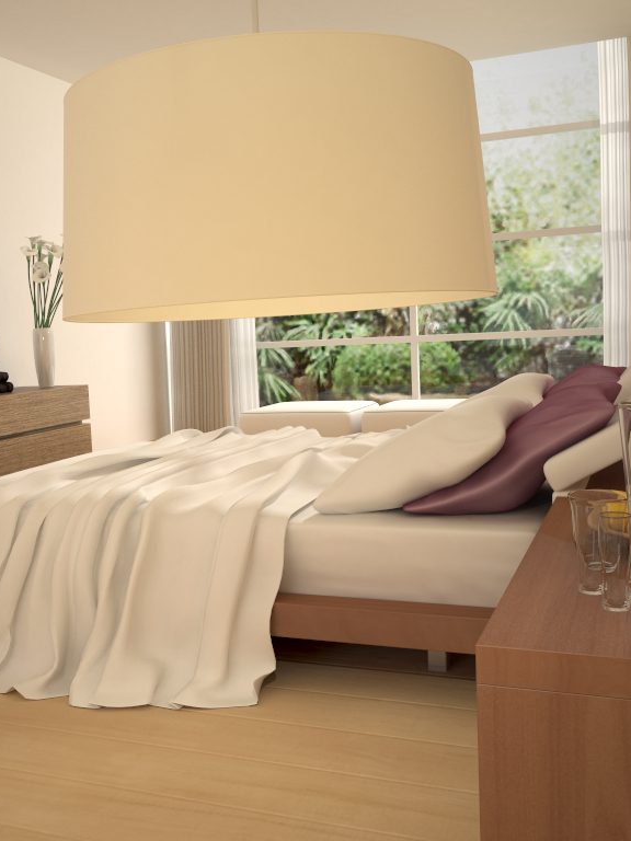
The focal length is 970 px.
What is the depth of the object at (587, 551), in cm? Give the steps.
Endpoints: (586, 499), (585, 593)
Actual size ≈ 16.0 cm
Size in pixels = sqrt((586 - 585)^2 + (593 - 499)^2) = 94 px
Depth = focal length * actual size / size in pixels = 970 * 16.0 / 94 = 165.1 cm
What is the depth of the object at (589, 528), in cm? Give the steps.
Endpoints: (594, 489), (594, 557)
Actual size ≈ 12.6 cm
Size in pixels = 557 - 489 = 68 px
Depth = focal length * actual size / size in pixels = 970 * 12.6 / 68 = 179.7 cm
